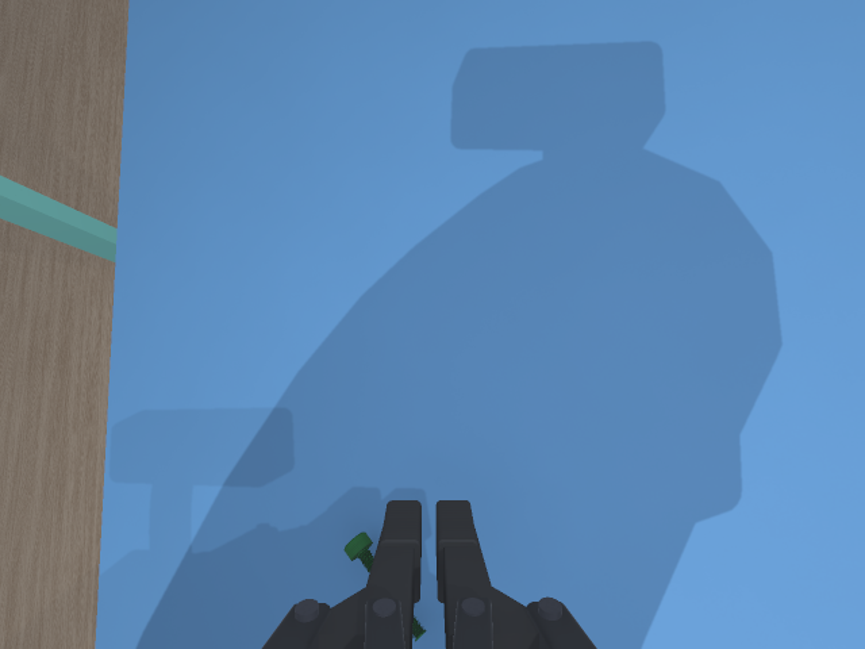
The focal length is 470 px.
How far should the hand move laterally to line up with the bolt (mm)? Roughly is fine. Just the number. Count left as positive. 22
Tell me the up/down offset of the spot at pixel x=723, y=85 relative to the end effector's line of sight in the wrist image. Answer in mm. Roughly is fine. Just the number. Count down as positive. -143
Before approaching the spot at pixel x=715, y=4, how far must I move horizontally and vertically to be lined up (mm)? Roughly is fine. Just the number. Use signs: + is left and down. [-111, -178]
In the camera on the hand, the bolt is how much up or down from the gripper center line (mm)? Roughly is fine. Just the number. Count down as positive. 25
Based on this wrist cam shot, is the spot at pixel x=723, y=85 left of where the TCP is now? no
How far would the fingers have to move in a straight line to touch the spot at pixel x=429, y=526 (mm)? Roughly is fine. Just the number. 32
